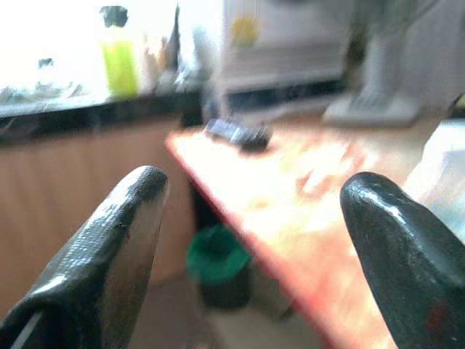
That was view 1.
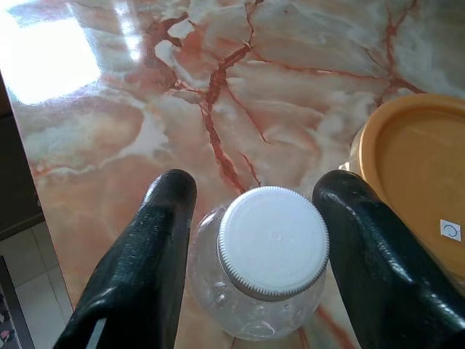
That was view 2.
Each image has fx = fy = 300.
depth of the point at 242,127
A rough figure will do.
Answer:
I'd say 248 mm.
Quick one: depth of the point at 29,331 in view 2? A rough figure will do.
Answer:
Close to 780 mm.
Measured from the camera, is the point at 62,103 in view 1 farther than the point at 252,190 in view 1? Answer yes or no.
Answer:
yes
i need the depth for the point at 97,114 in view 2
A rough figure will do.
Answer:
241 mm from the camera.
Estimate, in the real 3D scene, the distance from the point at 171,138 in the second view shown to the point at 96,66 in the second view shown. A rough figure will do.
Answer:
About 105 mm apart.
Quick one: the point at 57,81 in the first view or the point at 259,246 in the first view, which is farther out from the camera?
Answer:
Probably the point at 57,81 in the first view.
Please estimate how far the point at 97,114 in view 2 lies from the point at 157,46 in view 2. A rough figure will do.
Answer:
Roughly 93 mm.
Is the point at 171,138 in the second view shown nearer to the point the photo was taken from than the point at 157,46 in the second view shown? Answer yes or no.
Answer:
yes
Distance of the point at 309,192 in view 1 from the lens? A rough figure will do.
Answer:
Approximately 449 mm.
